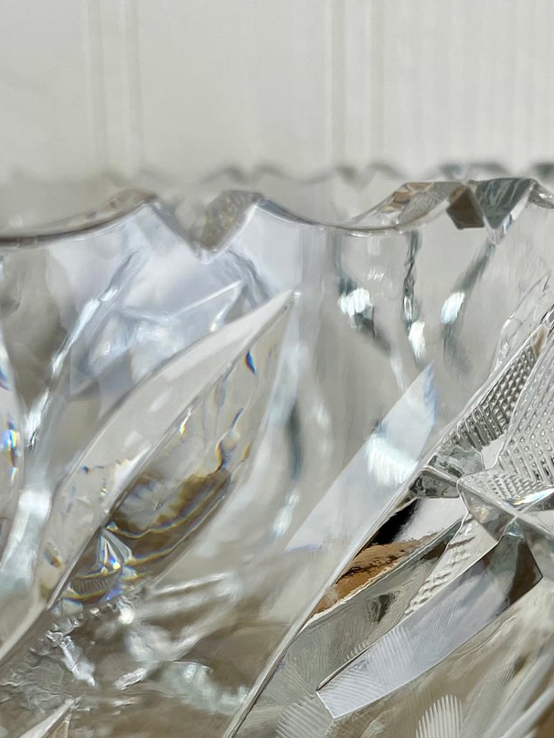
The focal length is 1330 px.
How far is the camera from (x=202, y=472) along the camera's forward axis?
10.4 inches

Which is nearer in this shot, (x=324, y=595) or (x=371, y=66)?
(x=324, y=595)

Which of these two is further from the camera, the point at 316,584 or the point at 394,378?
the point at 394,378

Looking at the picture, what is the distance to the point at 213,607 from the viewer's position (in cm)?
41

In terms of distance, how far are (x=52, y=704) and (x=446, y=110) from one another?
15.4 inches

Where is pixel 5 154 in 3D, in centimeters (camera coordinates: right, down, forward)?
(-13, -10, 64)

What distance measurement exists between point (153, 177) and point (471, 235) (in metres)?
0.33

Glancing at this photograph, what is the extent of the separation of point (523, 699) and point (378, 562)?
0.25ft

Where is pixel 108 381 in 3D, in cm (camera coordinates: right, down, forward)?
(-6, 0, 47)

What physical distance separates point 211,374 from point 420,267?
0.16 ft

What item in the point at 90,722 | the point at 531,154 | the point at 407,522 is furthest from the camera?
the point at 531,154

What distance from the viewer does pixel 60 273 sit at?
353mm

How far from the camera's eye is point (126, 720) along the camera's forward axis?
316 mm

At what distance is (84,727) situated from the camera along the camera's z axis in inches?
11.0

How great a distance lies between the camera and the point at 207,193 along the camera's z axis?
0.56 metres

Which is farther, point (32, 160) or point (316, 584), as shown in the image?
point (32, 160)

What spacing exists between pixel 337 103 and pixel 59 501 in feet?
1.23

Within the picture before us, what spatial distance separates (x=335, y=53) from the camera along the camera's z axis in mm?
603

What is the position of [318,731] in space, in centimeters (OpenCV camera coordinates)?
(1, 7, 26)

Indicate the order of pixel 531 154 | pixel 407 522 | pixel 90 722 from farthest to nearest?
pixel 531 154, pixel 90 722, pixel 407 522

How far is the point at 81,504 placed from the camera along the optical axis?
0.26 m

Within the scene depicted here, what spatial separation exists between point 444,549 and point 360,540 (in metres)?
0.02

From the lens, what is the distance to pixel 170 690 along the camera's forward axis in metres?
0.34
